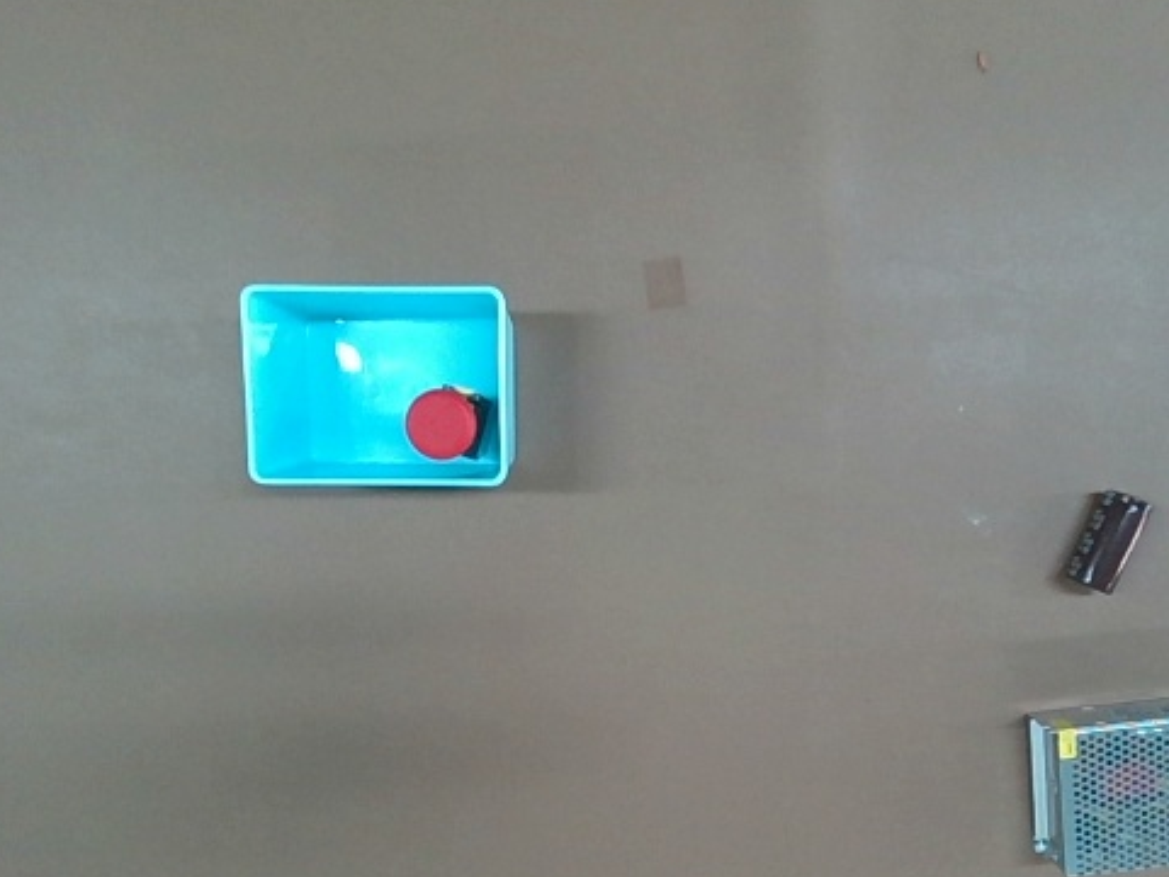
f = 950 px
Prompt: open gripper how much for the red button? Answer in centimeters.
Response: Just about 3.9 cm.

